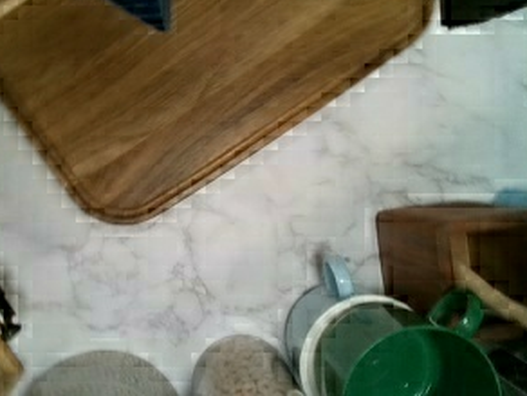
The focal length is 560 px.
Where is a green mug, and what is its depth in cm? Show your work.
Pixel: (392, 355)
Edge pixels: (320, 343), (473, 343)
Size in the image = 473 - 320 = 153 px
True size ≈ 10.8 cm
Distance = focal length · true size / size in the image = 560 · 10.8 / 153 = 39.5 cm
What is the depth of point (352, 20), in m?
0.508
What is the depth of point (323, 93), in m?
0.506
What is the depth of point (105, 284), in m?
0.514
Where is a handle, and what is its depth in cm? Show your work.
Pixel: (459, 301)
Edge pixels: (437, 302), (482, 321)
Size in the image = √((482 - 437)² + (321 - 302)²) = 49 px
True size ≈ 3.3 cm
Distance = focal length · true size / size in the image = 560 · 3.3 / 49 = 37.7 cm
